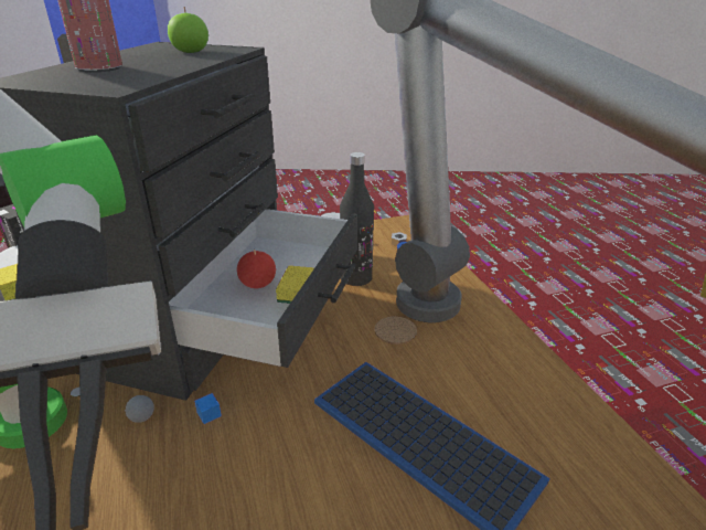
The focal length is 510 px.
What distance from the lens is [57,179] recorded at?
18.47 inches

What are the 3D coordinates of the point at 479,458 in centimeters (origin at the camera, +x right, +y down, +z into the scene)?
(18.7, 28.7, 76.2)

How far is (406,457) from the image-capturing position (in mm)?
763

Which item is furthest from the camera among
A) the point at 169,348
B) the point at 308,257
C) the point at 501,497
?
the point at 308,257

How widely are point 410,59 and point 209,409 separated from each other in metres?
0.67

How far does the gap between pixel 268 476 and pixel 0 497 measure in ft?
1.23

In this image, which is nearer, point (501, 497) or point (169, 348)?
point (501, 497)

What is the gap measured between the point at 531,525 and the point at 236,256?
0.72 metres

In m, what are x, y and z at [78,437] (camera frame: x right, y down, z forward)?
(-0.200, 0.126, 0.375)

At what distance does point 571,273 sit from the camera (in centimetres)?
271.4

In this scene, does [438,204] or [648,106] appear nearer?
[648,106]

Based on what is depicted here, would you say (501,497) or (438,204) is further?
(438,204)

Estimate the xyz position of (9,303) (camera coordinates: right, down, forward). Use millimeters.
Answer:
(-279, 31, 417)

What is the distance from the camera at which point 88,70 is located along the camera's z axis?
747mm

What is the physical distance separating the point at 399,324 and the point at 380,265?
242 mm

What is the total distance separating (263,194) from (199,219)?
23.1 centimetres

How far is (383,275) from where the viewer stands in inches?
48.34

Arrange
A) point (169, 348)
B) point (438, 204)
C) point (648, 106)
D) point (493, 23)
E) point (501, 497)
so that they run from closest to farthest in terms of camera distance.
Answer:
point (648, 106)
point (501, 497)
point (493, 23)
point (169, 348)
point (438, 204)

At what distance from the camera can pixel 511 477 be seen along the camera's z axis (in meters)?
0.73

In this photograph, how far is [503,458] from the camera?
2.511ft

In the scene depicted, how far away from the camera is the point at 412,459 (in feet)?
2.50

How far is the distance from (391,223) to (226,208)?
66.1 centimetres

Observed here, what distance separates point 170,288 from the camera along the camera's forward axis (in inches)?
30.61
